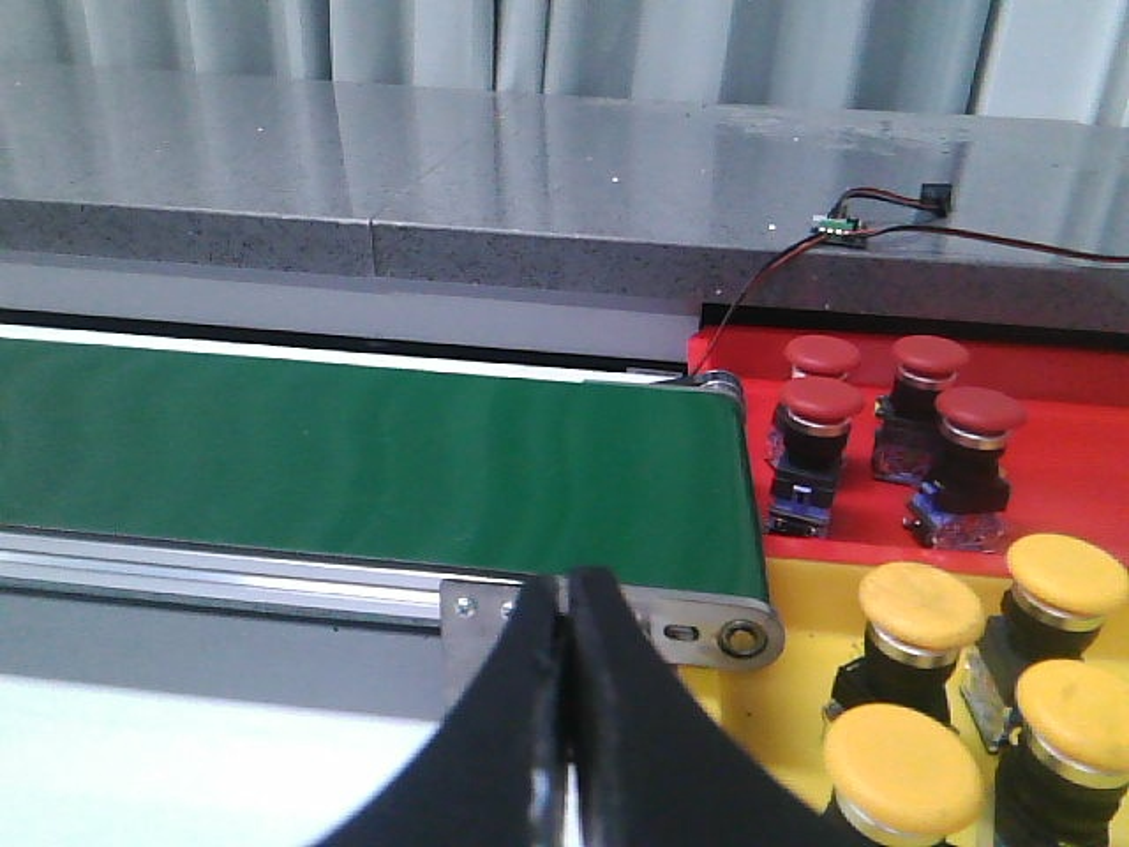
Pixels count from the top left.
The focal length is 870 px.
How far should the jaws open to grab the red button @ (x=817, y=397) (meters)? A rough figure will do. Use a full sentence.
The red button @ (x=817, y=397) is roughly 0.04m across.

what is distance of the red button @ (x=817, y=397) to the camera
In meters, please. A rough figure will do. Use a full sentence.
The red button @ (x=817, y=397) appears at a camera distance of 0.40m.

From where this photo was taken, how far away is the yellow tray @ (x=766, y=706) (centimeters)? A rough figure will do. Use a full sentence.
The depth of the yellow tray @ (x=766, y=706) is 33cm.

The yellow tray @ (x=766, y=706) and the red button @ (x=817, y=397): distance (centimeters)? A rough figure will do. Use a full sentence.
Taking depth into account, the yellow tray @ (x=766, y=706) and the red button @ (x=817, y=397) are 14cm apart.

